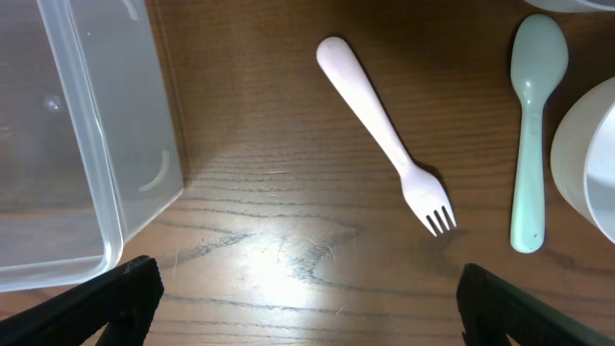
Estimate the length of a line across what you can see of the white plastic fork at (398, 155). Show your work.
Actual size ≈ 15.9 cm
Opposite edges: (323, 42), (447, 229)
Size in pixels = √((447 − 323)² + (229 − 42)²) = 224 px
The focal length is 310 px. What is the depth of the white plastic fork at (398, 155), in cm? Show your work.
Depth = focal length × actual size ÷ size in pixels = 310 × 15.9 ÷ 224 = 22.0 cm
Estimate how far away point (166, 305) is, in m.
0.261
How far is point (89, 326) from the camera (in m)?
0.068
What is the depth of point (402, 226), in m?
0.231
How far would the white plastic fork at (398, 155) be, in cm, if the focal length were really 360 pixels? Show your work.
Depth = focal length × actual size ÷ size in pixels = 360 × 15.9 ÷ 224 = 25.6 cm
